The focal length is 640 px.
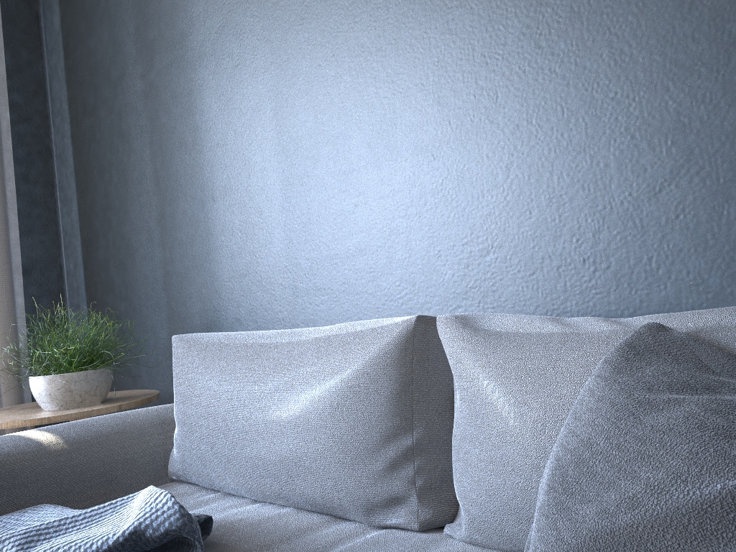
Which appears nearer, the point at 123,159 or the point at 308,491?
the point at 308,491

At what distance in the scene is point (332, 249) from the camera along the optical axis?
1713 mm

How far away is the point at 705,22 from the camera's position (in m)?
1.07

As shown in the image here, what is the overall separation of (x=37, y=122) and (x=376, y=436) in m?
2.51

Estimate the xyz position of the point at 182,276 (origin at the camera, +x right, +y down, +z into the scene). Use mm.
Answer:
(-650, -34, 2231)

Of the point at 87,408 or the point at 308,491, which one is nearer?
the point at 308,491

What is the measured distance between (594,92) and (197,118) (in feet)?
4.48

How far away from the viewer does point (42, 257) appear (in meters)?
2.84

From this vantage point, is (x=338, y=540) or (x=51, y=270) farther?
(x=51, y=270)

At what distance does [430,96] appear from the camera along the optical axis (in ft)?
4.82

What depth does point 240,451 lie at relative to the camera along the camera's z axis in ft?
4.42

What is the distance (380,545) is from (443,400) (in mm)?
271

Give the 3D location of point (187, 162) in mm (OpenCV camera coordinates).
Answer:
(-614, -421, 2173)

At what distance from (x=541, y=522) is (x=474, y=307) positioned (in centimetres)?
76

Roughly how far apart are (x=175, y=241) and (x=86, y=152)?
2.59ft

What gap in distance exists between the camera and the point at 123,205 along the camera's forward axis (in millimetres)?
2501

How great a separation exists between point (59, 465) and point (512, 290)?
44.4 inches

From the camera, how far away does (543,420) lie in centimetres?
87

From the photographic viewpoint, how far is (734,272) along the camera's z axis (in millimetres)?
1062

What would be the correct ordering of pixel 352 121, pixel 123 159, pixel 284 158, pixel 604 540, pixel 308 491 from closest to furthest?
pixel 604 540
pixel 308 491
pixel 352 121
pixel 284 158
pixel 123 159

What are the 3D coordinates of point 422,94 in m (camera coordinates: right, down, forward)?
(0.13, -0.45, 1.49)

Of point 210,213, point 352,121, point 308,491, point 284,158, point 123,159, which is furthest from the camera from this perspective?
point 123,159

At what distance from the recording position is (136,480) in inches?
63.6
